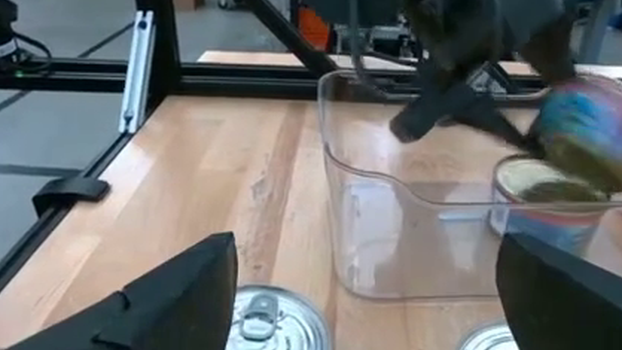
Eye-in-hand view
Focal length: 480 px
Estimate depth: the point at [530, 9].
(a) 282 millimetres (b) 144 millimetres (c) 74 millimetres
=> a
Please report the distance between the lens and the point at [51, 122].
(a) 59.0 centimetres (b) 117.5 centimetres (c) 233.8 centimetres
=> c
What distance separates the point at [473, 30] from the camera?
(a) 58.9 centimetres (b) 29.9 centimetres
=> b
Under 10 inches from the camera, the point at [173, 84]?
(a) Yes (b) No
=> b
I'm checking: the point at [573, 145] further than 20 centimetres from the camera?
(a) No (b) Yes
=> b
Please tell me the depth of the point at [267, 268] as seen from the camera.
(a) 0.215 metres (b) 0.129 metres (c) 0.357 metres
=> c
